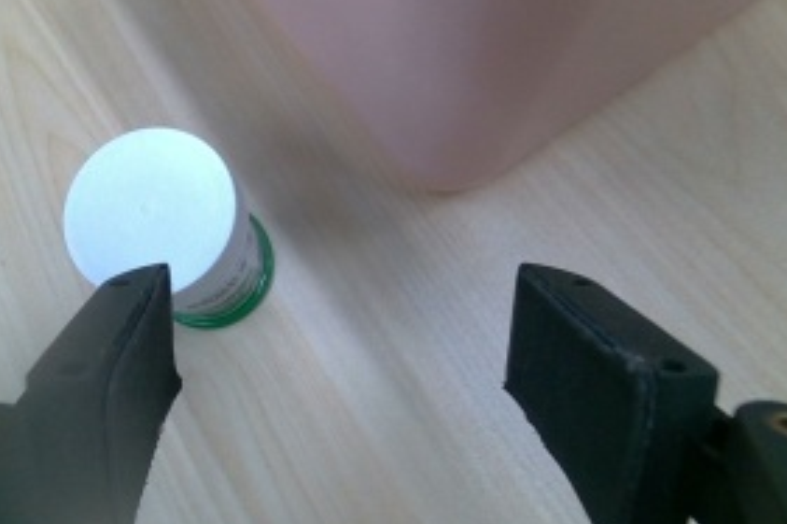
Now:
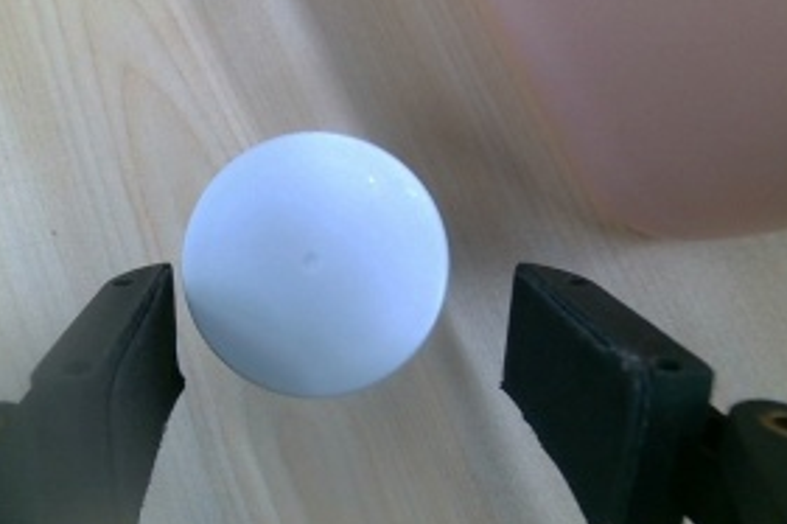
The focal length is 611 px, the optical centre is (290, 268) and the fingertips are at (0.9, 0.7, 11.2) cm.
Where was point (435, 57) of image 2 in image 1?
[273, 95]
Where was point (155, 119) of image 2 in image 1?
[74, 168]
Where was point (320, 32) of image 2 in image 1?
[189, 89]
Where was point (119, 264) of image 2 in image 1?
[55, 282]
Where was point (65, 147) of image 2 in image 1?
[9, 199]
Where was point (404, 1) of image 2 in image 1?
[246, 59]
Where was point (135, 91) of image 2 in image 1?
[58, 151]
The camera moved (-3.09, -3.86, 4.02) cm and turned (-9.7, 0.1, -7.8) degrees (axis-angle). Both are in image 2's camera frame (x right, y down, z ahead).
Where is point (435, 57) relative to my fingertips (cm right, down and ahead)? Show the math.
Same point in image 1: (273, 95)
Lens distortion: small
Corrected for the turn = (273, 95) rotated by (9.7, -0.1, 7.8) degrees = (303, -24)
Disparity in x = 303 − 435 = -132 px
Pixels from centre = 303 − 290 = 13 px
Depth = (focal length × move right − pixels from centre × move ahead) / disparity = (611 × (-3.09) − 13 × 4.02) / (-132) = (-1887.99 − 52.26) / (-132) = -1940.25 / (-132) = 14.7 cm
Right of the camera = (x − centre x) × depth / focal length = (435 − 290) × 14.7 / 611 = 3.5 cm
Down from the camera = (y − centre y) × depth / focal length = (57 − 268) × 14.7 / 611 = -5.1 cm
Offset = (right, down, depth) − fingertips = (3.5, -5.1, 14.7) − (0.9, 0.7, 11.2) = (2.6, -5.8, 3.5) cm
Between the fingers? no
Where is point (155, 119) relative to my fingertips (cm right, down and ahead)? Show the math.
Same point in image 1: (74, 168)
Lens distortion: small
Corrected for the turn = (74, 168) rotated by (9.7, -0.1, 7.8) degrees = (86, 27)
Disparity in y = 27 − 119 = -92 px
Pixels from centre = 27 − 268 = -241 px
Depth = (focal length × move down − pixels from centre × move ahead) / disparity = (611 × (-3.86) − (-241) × 4.02) / (-92) = (-2358.46 − (-968.82)) / (-92) = -1389.64 / (-92) = 15.1 cm
Right of the camera = (x − centre x) × depth / focal length = (155 − 290) × 15.1 / 611 = -3.3 cm
Down from the camera = (y − centre y) × depth / focal length = (119 − 268) × 15.1 / 611 = -3.7 cm
Offset = (right, down, depth) − fingertips = (-3.3, -3.7, 15.1) − (0.9, 0.7, 11.2) = (-4.2, -4.4, 3.9) cm
Between the fingers? no
